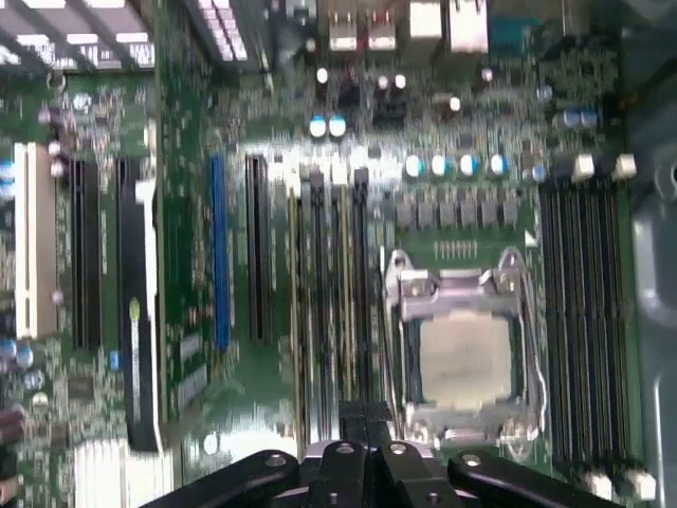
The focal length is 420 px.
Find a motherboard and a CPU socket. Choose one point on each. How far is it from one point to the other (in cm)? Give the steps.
Motherboard: at (382, 217), depth ≈ 20.6 cm
CPU socket: at (467, 383), depth ≈ 19.8 cm
Gap across the image ≈ 8.9 cm
Depth gap = 20.6 - 19.8 = 0.8 cm
Distance = √(gap across the image² + depth gap²) = √(8.9² + 0.8²) = 8.9 cm
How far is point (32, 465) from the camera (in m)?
0.195
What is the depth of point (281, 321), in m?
0.202
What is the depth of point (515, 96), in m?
0.211
